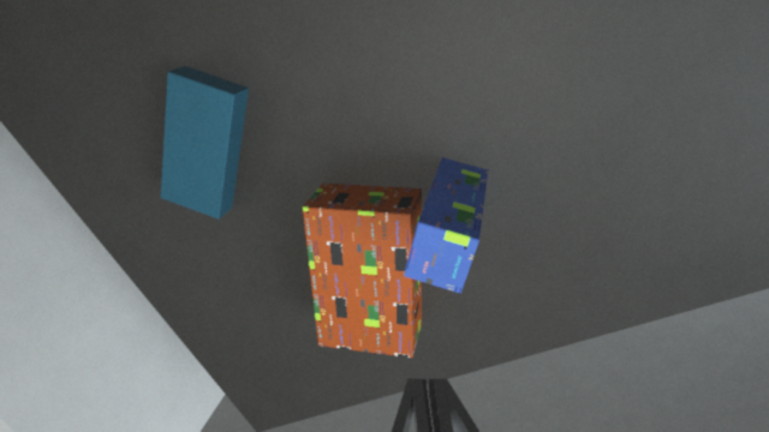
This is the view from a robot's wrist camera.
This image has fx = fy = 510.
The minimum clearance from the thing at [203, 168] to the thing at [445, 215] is 167 millimetres.
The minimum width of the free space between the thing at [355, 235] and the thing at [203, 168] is 78 millimetres.
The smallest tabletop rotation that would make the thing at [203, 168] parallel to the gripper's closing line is 74°.
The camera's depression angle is 61°.
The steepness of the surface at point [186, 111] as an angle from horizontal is 0°.
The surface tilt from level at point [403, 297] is 0°.
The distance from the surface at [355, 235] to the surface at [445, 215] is 100 millimetres.
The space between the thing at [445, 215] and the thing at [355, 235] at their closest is 7 millimetres.
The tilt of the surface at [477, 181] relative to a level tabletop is 90°.
